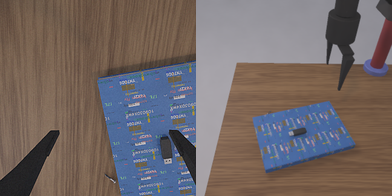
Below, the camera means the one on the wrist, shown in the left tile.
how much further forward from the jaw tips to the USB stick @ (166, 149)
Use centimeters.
I'd say 10.9cm.
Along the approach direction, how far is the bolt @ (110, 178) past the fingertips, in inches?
Approx. 5.2in.
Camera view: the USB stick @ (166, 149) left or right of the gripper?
I'm going with right.
